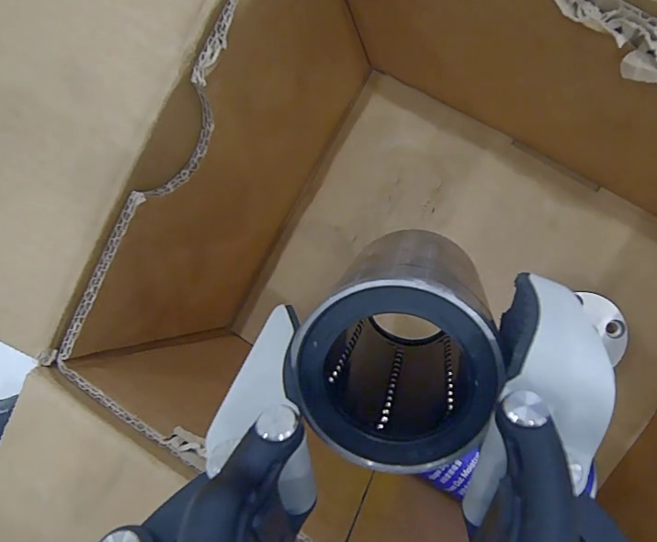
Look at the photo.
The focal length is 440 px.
Camera distance of the open cardboard box at (638, 118)?
Answer:
~7.2 inches
I'd like the distance from the camera to point (646, 44).
Answer:
~5.7 inches
What depth does the camera see point (312, 2) at?
Answer:
~8.6 inches
